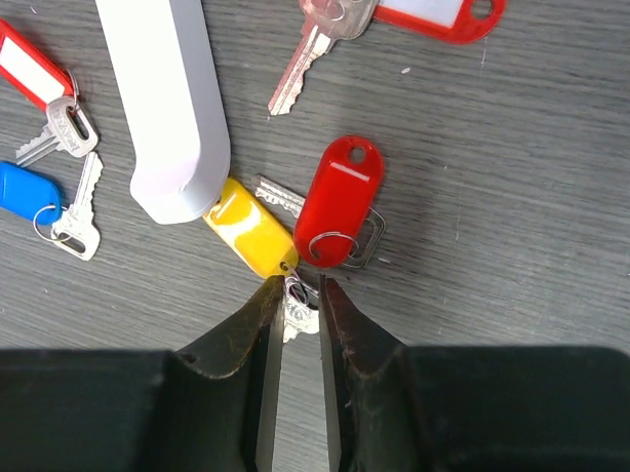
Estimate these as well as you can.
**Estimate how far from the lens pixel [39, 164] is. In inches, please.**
7.3in

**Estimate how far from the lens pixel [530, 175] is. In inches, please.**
4.9in

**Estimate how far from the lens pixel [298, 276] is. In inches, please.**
6.2in

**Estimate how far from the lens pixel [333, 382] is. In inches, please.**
3.1in

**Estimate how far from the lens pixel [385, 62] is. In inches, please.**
5.1in

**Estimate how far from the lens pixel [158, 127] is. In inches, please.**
5.4in

